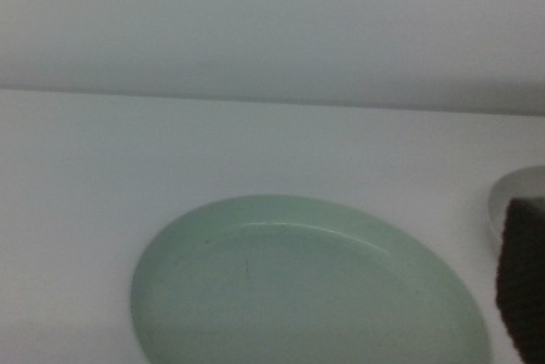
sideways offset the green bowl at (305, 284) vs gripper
51 mm right.

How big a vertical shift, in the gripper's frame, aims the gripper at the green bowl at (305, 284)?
168 mm down.

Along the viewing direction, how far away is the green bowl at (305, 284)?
About 382 mm.

